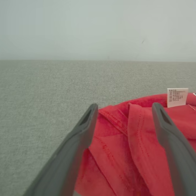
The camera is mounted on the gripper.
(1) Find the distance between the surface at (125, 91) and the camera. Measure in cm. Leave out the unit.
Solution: 22.3
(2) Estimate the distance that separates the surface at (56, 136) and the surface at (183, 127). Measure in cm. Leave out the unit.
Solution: 14.9
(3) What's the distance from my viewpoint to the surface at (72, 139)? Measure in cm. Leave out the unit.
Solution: 7.7
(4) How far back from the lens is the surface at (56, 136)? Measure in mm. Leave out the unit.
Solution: 165
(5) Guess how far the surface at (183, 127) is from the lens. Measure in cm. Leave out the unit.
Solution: 13.3
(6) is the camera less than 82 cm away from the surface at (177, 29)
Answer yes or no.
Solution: yes
